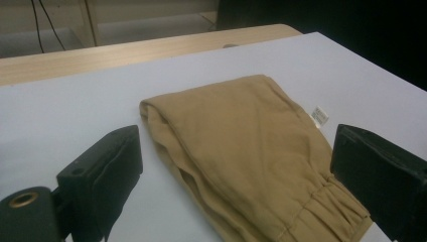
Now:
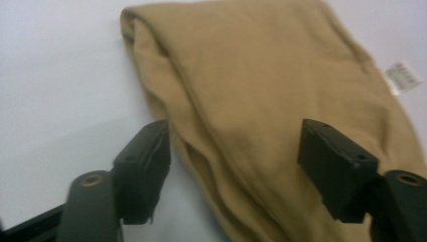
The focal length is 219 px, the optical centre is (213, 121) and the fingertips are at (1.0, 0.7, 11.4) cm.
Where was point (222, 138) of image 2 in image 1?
[200, 163]
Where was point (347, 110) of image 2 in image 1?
[286, 141]
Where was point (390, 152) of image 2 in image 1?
[312, 163]
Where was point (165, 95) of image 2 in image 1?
[166, 143]
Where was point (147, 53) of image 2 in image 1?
[155, 123]
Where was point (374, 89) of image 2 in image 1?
[303, 126]
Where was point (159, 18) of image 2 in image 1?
[161, 103]
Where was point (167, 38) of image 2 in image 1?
[166, 113]
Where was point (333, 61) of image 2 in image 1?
[277, 112]
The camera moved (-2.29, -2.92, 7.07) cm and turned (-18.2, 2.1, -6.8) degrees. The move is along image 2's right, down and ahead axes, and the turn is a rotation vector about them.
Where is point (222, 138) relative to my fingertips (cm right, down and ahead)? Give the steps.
Same point in image 1: (200, 163)
Lens distortion: small
With the camera's turn undone = (200, 163) rotated by (18.2, -2.1, 6.8) degrees = (191, 91)
Shift in y = 91 - 138 = -47 px
Pixels from centre = 91 - 121 = -30 px
Depth = (focal length × move down - pixels from centre × move ahead) / shift = (219 × (-2.92) - (-30) × 7.07) / (-47) = (-639.48 - (-212.1)) / (-47) = -427.38 / (-47) = 9.1 cm
Right of the camera = (x - centre x) × depth / focal length = (222 - 213) × 9.1 / 219 = 0.4 cm
Down from the camera = (y - centre y) × depth / focal length = (138 - 121) × 9.1 / 219 = 0.7 cm
From the fingertips = (right, down, depth) - fingertips = (0.4, 0.7, 9.1) - (1.0, 0.7, 11.4) = (-0.6, 0.0, -2.3) cm
Would closing now pinch that exact spot? yes
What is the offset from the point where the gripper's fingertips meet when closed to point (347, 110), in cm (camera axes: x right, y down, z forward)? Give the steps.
Same point in image 1: (286, 141)
Lens distortion: small
With the camera's turn undone = (286, 141) rotated by (18.2, -2.1, 6.8) degrees = (279, 79)
Shift in x = 279 - 347 = -68 px
Pixels from centre = 279 - 213 = 66 px
Depth = (focal length × move right - pixels from centre × move ahead) / shift = (219 × (-2.29) - 66 × 7.07) / (-68) = (-501.51 - 466.62) / (-68) = -968.13 / (-68) = 14.2 cm
Right of the camera = (x - centre x) × depth / focal length = (347 - 213) × 14.2 / 219 = 8.7 cm
Down from the camera = (y - centre y) × depth / focal length = (110 - 121) × 14.2 / 219 = -0.7 cm
From the fingertips = (right, down, depth) - fingertips = (8.7, -0.7, 14.2) - (1.0, 0.7, 11.4) = (7.7, -1.4, 2.8) cm
Would closing now pinch that exact spot? no
